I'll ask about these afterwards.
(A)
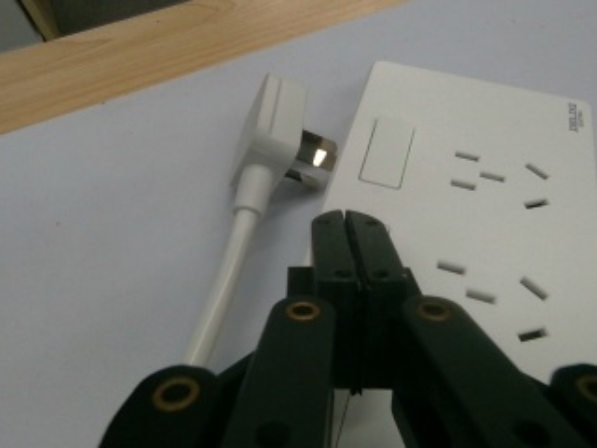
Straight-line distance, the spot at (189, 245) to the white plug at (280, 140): 5.2 centimetres.
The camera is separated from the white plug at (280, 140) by 13.3 centimetres.
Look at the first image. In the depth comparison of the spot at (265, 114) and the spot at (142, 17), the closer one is the spot at (265, 114).
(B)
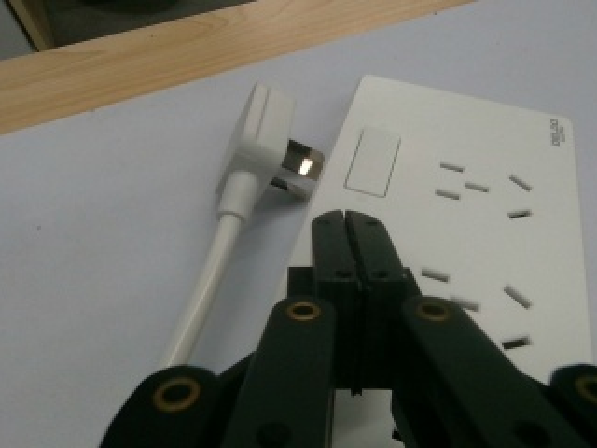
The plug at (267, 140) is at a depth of 13.4 centimetres.
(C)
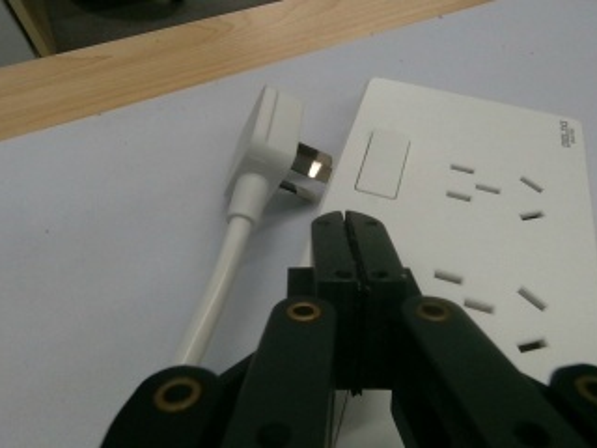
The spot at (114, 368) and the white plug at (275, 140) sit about 8.7 centimetres from each other.
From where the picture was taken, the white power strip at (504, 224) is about 12.6 centimetres away.
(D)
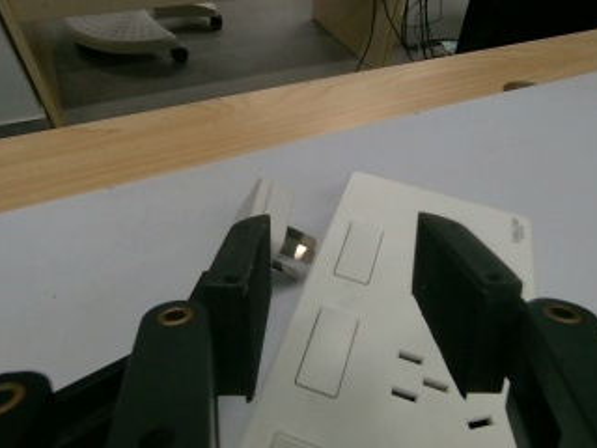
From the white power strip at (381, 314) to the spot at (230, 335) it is 8.0 centimetres.
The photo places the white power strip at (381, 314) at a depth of 14.3 centimetres.
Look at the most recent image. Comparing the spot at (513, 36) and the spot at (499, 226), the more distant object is the spot at (513, 36).
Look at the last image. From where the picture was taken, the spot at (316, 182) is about 22.5 centimetres away.
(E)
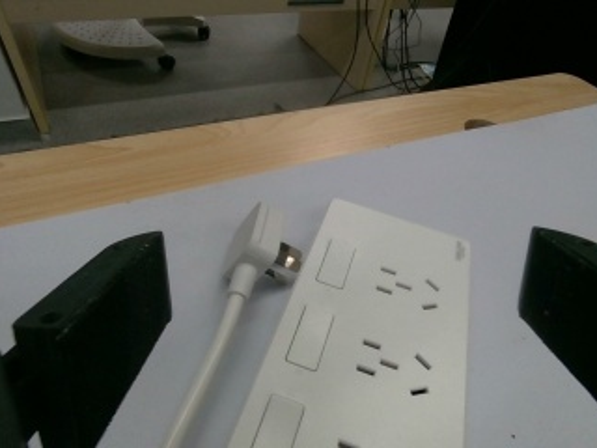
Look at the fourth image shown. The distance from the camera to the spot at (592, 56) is 41.0 centimetres.
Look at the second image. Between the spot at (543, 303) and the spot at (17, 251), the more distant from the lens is the spot at (17, 251).
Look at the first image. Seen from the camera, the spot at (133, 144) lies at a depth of 17.7 centimetres.
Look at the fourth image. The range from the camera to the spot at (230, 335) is 7.6 centimetres.
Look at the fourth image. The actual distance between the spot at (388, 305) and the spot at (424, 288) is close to 5.2 centimetres.
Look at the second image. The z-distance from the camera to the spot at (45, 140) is 17.9 centimetres.
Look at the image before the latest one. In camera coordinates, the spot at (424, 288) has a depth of 9.5 centimetres.
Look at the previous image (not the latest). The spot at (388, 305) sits 14.6 centimetres from the camera.
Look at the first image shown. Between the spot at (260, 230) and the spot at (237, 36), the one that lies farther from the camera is the spot at (237, 36).
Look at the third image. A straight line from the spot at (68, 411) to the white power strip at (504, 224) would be 14.2 centimetres long.
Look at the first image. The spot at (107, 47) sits 24.5 centimetres from the camera.
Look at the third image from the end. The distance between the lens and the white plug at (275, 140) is 13.4 centimetres.
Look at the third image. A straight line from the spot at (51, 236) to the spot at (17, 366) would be 4.8 centimetres long.
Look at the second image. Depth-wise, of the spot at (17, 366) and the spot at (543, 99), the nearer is the spot at (17, 366).
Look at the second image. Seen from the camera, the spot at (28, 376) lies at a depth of 12.3 centimetres.
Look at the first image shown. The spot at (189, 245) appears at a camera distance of 15.1 centimetres.
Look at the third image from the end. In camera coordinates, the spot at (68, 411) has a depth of 11.7 centimetres.
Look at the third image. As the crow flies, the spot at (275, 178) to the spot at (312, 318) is 7.7 centimetres.
